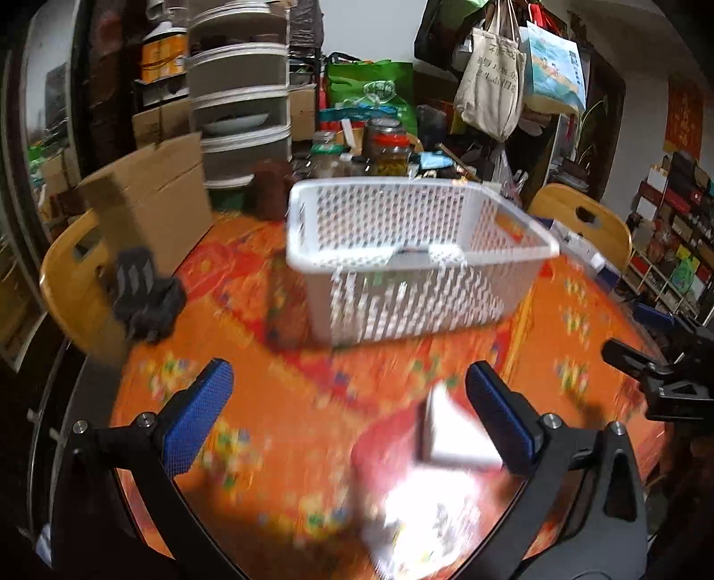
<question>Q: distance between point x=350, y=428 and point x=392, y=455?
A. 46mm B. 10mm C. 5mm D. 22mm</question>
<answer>A. 46mm</answer>
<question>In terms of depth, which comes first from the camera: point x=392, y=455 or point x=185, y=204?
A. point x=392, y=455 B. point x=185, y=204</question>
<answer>A. point x=392, y=455</answer>
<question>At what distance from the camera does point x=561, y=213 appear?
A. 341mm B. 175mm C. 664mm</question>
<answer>C. 664mm</answer>
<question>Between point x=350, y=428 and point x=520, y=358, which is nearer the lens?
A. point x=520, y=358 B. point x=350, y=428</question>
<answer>B. point x=350, y=428</answer>
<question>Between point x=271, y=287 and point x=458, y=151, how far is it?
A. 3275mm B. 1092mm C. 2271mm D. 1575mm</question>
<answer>B. 1092mm</answer>
